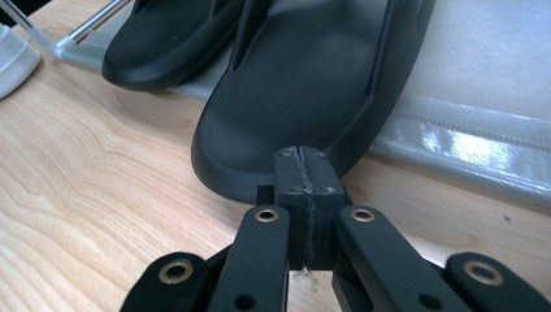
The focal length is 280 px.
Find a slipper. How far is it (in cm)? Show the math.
Pixel: (174, 31)
Opposite edges: (109, 45), (222, 45)
Apparent size = 222 − 109 = 113 px
True size ≈ 8.7 cm
Depth = focal length × true size ÷ apparent size = 280 × 8.7 ÷ 113 = 21.6 cm
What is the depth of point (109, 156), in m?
0.199
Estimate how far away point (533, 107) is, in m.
0.143
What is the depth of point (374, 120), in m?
0.112
